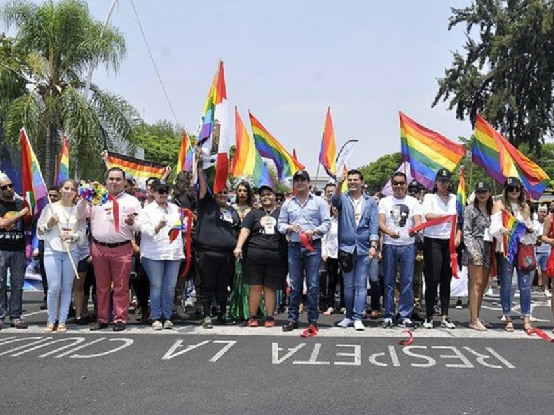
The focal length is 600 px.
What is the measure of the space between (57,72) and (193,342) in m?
15.0

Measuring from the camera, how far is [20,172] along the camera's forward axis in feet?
62.6

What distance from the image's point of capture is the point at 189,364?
5.44 meters

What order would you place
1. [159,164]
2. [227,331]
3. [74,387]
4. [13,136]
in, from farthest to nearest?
[13,136]
[159,164]
[227,331]
[74,387]

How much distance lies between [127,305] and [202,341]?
1344 mm

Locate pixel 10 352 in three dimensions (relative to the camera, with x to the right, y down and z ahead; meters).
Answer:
(-2.60, 1.41, 5.95)

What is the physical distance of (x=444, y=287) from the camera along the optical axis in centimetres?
738

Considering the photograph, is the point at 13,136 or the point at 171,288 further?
the point at 13,136

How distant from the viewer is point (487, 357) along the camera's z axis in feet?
18.7

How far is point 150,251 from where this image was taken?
7.17m

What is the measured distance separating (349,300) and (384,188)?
3.69 m

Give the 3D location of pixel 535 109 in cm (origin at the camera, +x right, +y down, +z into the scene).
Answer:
(1159, -442, 2642)

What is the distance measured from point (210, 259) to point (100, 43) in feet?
44.6

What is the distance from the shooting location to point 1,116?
18.7m

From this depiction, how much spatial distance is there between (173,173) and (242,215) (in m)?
29.4

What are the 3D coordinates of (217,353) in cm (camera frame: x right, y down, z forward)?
(-57, 142, 586)

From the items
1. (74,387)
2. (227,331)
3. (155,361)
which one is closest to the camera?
(74,387)

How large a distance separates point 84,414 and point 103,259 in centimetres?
325

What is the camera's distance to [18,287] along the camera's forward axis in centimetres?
735

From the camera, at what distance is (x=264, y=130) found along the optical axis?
10.5 meters

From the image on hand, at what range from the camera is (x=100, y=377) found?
4995 mm

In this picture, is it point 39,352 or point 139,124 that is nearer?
point 39,352

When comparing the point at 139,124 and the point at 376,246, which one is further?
the point at 139,124
